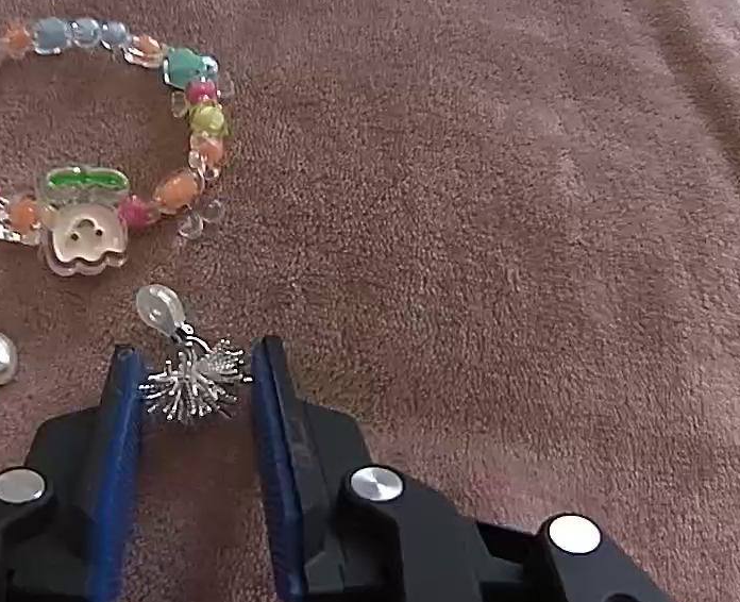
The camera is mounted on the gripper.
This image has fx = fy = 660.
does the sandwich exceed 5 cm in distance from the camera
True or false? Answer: not in this picture
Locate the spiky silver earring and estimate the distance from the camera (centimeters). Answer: x=196, y=386, 11.9 cm
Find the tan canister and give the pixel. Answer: can't see any tan canister
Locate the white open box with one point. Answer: no white open box in this image
